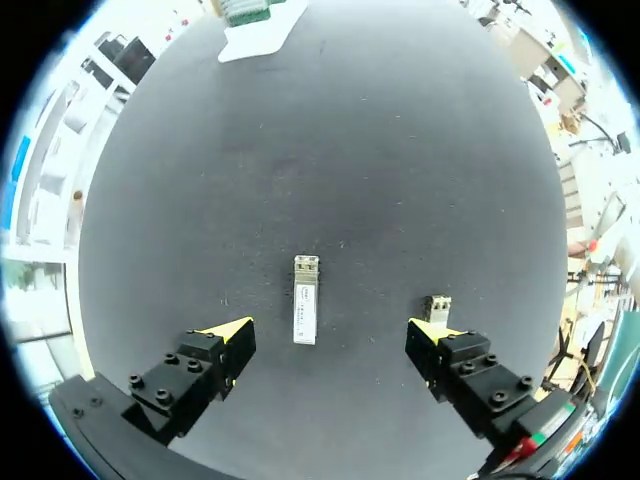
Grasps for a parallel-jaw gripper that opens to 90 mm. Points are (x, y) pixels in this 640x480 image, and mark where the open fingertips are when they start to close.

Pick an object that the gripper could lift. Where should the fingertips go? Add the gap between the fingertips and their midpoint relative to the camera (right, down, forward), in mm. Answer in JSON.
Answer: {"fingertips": [[278, 300], [334, 302]], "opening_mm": 35, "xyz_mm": [-15, 36, 127]}

